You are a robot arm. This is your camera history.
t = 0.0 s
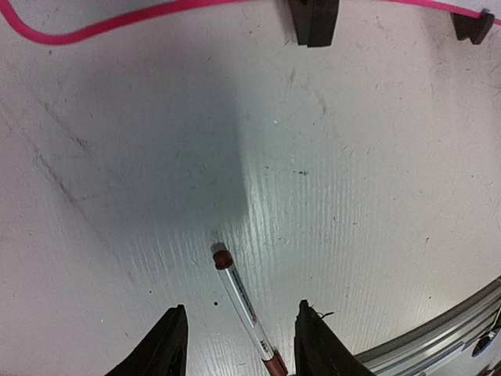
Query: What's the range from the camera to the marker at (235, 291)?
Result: 6.4 in
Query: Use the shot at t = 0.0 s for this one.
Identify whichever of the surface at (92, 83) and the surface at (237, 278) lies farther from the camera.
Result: The surface at (237, 278)
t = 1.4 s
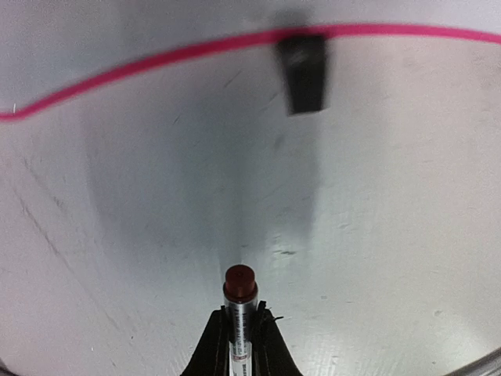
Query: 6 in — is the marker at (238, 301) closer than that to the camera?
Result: Yes
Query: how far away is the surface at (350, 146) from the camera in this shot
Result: 4.5 in
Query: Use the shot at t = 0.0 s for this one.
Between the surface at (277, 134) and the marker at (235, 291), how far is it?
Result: 3.9 in
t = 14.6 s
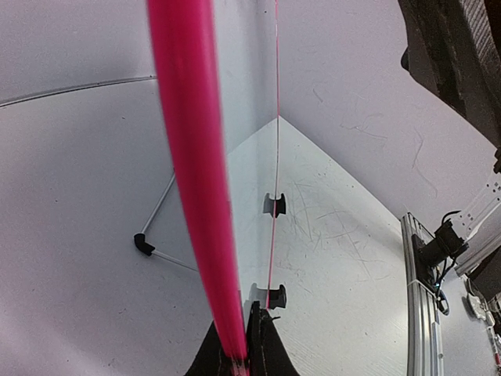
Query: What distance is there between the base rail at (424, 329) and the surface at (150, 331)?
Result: 18.8 in
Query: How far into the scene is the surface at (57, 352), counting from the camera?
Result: 5.6 in
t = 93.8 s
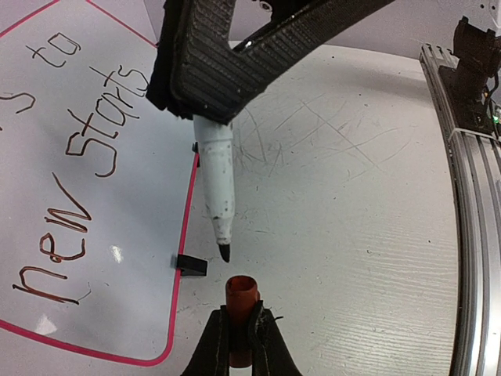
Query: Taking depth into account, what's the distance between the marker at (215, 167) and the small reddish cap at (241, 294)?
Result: 1.7 in
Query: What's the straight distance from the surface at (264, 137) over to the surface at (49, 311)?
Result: 13.2 in
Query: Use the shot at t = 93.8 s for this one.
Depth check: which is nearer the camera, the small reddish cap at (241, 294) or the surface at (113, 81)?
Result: The small reddish cap at (241, 294)
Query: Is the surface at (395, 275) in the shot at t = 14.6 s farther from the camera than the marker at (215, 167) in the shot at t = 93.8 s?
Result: Yes
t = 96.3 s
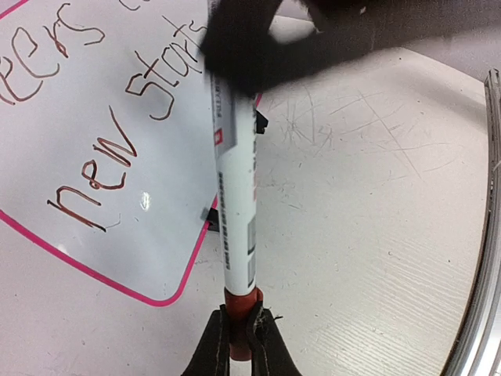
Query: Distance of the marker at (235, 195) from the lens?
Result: 2.5 in
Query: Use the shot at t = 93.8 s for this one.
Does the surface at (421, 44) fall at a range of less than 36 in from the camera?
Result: Yes
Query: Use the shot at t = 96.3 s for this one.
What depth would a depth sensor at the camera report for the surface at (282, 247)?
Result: 10.7 in
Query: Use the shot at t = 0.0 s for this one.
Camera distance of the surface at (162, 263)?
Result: 5.9 in
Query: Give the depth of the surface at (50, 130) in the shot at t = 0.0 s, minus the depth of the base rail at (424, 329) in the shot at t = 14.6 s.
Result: -9.7 in
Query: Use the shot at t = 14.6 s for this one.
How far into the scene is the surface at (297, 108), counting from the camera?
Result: 29.7 in
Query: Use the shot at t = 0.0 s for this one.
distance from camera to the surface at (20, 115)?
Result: 4.6 in
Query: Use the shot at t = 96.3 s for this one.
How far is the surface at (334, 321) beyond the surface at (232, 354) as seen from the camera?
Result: 5.1 in
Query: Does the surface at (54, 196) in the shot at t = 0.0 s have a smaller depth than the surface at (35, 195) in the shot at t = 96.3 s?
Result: Yes
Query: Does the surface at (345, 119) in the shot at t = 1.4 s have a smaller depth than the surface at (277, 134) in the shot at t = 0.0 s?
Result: Yes
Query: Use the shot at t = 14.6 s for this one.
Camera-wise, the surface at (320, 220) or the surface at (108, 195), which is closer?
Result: The surface at (108, 195)
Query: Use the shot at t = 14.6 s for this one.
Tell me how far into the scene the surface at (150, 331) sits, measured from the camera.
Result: 7.8 in
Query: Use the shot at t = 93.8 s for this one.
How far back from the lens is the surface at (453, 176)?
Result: 11.4 in
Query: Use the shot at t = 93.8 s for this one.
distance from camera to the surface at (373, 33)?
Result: 19.6 in
